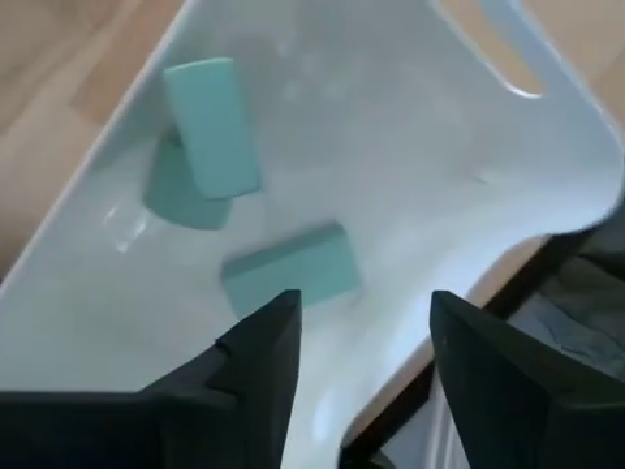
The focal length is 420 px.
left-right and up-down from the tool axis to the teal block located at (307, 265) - left by 2 cm, then down by 3 cm
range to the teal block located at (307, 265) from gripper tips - 10 cm
